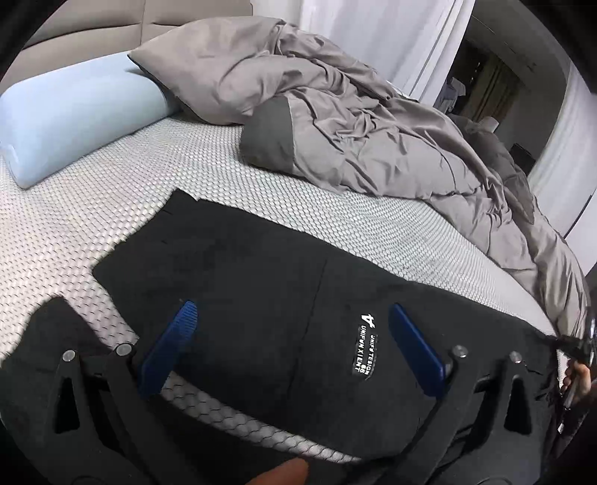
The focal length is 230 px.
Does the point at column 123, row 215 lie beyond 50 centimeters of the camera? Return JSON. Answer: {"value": false}
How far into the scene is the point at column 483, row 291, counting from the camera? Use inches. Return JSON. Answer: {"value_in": 16.4}
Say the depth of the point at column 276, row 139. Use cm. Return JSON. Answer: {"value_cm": 41.2}
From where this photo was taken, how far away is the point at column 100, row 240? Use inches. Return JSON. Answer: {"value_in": 8.6}
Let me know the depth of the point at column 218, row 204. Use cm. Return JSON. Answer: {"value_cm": 31.5}
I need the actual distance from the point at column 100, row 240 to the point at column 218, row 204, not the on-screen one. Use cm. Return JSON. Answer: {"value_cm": 17.9}
